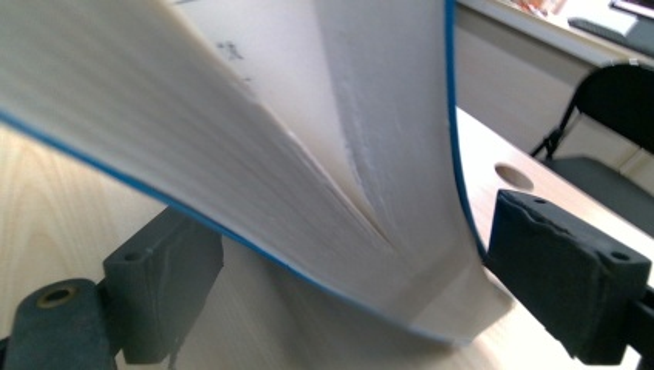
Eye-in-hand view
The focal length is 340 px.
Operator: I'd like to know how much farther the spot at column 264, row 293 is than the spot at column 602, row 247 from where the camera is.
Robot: 13.6 cm
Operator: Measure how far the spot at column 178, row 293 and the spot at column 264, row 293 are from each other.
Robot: 13.5 cm
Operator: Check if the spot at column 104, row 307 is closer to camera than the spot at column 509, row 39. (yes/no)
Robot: Yes
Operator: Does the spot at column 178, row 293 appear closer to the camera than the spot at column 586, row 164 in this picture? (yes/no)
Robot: Yes
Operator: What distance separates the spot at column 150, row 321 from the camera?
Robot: 6.6 cm
